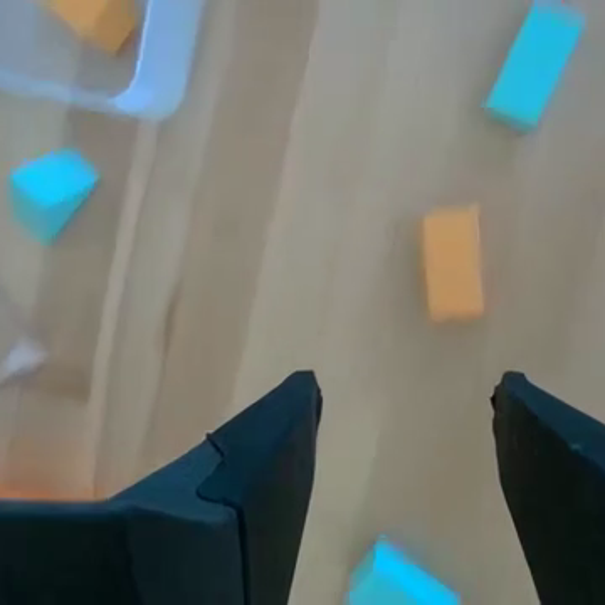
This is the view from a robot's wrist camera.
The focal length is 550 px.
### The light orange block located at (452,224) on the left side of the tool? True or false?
False

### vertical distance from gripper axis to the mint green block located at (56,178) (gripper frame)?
Up by 1.7 centimeters

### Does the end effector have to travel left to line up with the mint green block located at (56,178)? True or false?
True

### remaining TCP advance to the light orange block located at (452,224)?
Approximately 21.3 centimeters

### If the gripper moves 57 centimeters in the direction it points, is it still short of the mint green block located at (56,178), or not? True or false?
False

